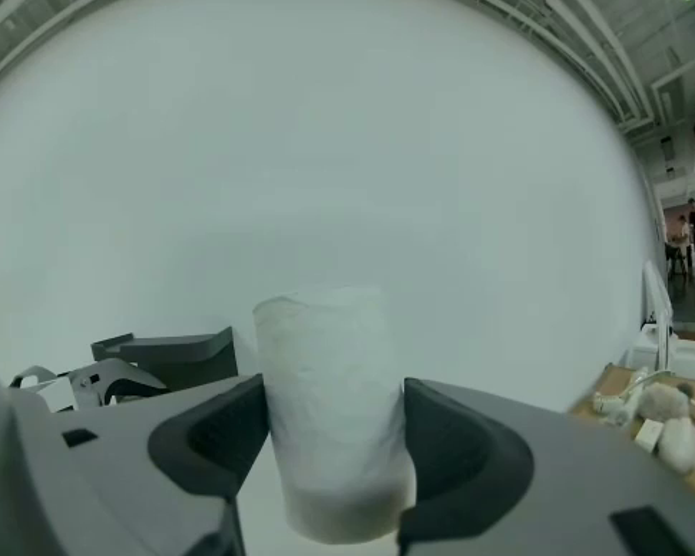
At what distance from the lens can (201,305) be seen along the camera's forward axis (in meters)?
0.268

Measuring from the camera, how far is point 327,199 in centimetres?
31.5

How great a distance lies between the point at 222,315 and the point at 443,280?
346 millimetres

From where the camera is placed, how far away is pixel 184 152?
269mm

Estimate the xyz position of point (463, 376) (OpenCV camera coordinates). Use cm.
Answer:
(21.0, 17.9, 35.0)

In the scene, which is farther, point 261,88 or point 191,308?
point 261,88

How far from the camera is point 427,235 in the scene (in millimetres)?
348

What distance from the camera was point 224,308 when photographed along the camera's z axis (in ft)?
0.902

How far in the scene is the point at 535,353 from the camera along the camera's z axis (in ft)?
1.311

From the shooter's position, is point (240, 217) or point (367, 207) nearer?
point (240, 217)

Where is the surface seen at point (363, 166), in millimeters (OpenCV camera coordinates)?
(26, -182, 331)

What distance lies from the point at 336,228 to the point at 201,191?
0.214 metres

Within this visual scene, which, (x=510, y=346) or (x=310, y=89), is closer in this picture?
(x=310, y=89)

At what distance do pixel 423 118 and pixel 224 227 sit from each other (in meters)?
0.427

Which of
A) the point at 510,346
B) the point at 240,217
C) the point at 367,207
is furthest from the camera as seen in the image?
the point at 510,346

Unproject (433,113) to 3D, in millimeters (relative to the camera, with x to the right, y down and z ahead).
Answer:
(184, -347, 376)

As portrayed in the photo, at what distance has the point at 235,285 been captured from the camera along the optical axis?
0.919 feet

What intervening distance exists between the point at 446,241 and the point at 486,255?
99mm

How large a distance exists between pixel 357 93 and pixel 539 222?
51.3 cm

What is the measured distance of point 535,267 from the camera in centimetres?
41.1

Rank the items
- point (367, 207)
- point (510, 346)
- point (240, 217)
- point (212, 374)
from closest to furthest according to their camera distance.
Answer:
point (212, 374)
point (240, 217)
point (367, 207)
point (510, 346)

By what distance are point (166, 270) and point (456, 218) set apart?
1.579 ft

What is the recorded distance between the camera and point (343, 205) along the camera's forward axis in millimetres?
320
